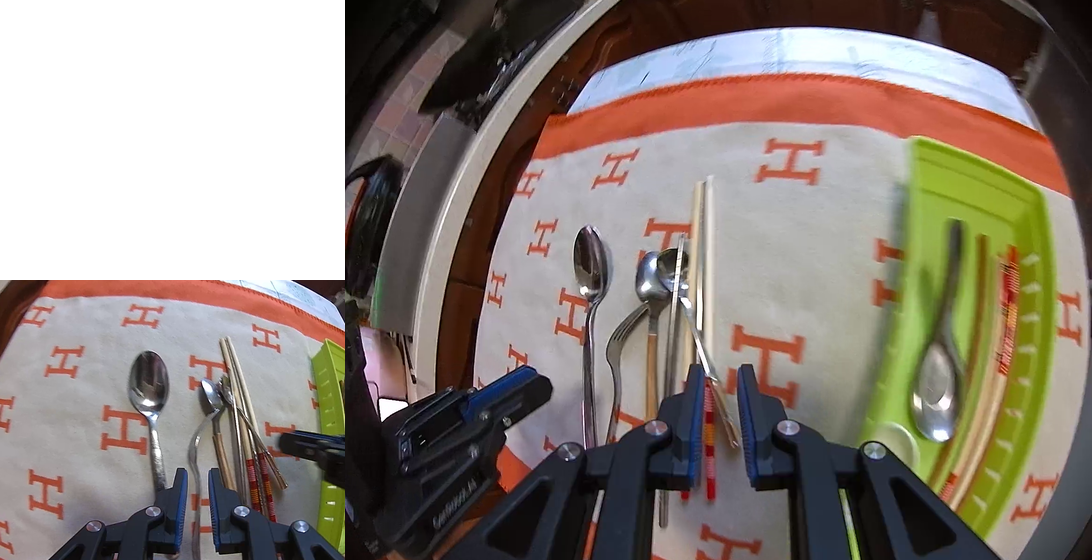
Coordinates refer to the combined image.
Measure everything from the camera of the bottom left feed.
The real-world distance between the surface at (114, 416) and the cream cloth @ (83, 424) is approximately three centimetres.
Given the surface at (166, 301) and the surface at (290, 519), the farther one from the lens is the surface at (166, 301).
The estimated depth of the cream cloth @ (83, 424) from the camera is eighteen centimetres.
From the lens, the surface at (114, 416) is about nineteen centimetres away.
The distance between the lens and the surface at (273, 397) is twenty-one centimetres.
The depth of the surface at (39, 401) is eighteen centimetres.
A straight line from the surface at (114, 491) to the surface at (166, 301) would be twenty-four centimetres long.
The z-distance from the camera to the surface at (104, 399) is nineteen centimetres.
